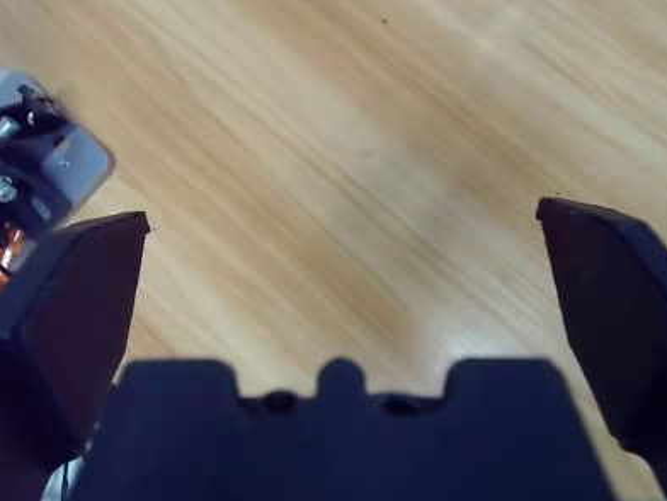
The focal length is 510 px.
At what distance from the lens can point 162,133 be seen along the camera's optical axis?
0.354 metres

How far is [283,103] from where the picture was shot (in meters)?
0.343

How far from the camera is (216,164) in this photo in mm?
346

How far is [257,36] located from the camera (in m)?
0.351

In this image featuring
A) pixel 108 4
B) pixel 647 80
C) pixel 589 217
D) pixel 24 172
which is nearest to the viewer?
pixel 589 217

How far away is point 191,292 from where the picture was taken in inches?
13.36

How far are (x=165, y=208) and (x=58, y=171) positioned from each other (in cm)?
8.0

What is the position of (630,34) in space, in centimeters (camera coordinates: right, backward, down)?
(18.8, -31.3, -13.6)

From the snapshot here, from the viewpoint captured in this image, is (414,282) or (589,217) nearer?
(589,217)

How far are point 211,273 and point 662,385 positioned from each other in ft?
0.961

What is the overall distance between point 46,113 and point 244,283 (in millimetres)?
175

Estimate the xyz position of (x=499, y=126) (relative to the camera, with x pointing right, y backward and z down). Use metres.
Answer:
(0.106, -0.320, -0.079)

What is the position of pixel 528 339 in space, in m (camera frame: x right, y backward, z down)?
(0.118, -0.305, 0.054)

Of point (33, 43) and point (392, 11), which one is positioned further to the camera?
point (33, 43)

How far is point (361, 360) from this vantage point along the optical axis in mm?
319

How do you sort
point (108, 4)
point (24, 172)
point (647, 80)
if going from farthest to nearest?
point (108, 4), point (24, 172), point (647, 80)

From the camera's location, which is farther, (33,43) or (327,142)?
(33,43)

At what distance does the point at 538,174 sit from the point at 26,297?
11.75 inches

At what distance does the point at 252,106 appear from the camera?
346 mm

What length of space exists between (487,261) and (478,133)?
8.2 centimetres

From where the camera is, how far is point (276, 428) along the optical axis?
0.173 feet

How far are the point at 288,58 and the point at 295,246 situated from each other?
13.0 cm

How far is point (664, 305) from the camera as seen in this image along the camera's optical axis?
7.5cm
